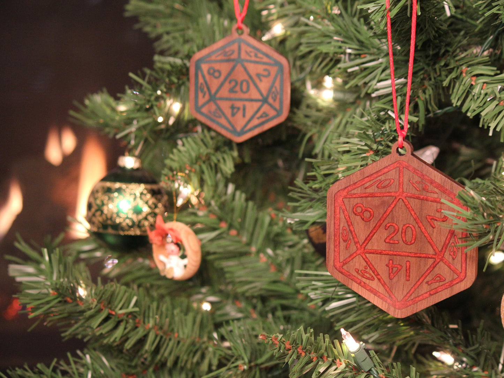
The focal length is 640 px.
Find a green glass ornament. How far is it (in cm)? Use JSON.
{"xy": [125, 205], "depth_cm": 47.0}
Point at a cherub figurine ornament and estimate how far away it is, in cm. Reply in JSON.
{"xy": [173, 251], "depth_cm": 45.5}
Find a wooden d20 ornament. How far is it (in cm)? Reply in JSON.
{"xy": [397, 235], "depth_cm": 35.7}
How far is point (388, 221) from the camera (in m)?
0.36
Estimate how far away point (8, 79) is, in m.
0.58
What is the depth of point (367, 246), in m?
0.36
